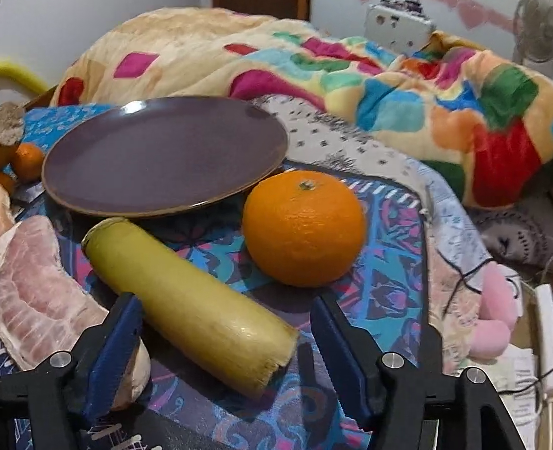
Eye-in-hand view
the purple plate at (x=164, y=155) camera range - 22.6 centimeters
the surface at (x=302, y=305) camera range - 14.9 centimeters
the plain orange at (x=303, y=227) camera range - 13.3 centimeters
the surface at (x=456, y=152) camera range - 40.8 centimeters
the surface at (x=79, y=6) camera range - 104.5 centimeters
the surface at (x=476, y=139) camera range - 41.3 centimeters
